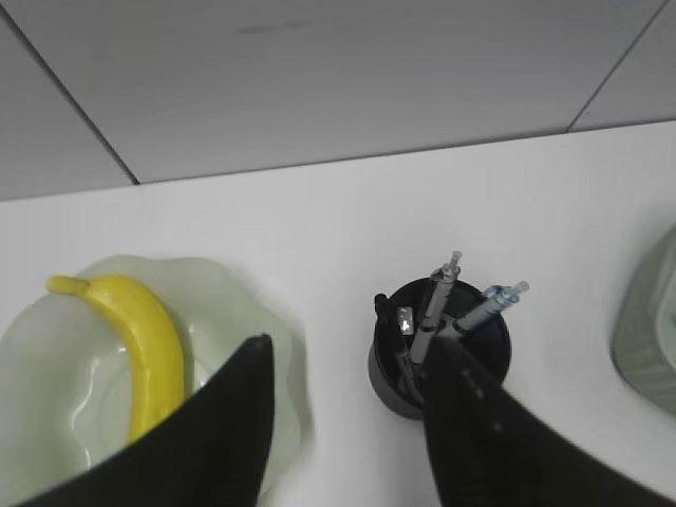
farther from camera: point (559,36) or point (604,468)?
point (559,36)

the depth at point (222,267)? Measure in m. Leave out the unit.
0.406

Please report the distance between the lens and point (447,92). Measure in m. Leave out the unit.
0.422

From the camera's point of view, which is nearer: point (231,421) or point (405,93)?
point (231,421)

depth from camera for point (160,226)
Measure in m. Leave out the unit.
0.467

